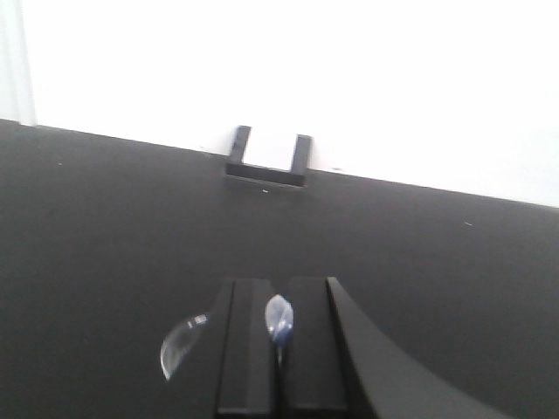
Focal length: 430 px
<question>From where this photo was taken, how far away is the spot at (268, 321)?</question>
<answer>Roughly 9.5 centimetres.</answer>
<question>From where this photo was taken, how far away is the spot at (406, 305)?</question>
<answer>Roughly 51.5 centimetres.</answer>
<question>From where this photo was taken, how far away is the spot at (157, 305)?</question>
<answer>Roughly 46.7 centimetres.</answer>
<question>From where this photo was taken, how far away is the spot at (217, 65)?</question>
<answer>Roughly 77.9 centimetres.</answer>
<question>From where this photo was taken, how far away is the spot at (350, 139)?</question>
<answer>Roughly 80.8 centimetres.</answer>
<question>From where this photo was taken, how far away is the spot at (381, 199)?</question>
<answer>Roughly 76.1 centimetres.</answer>
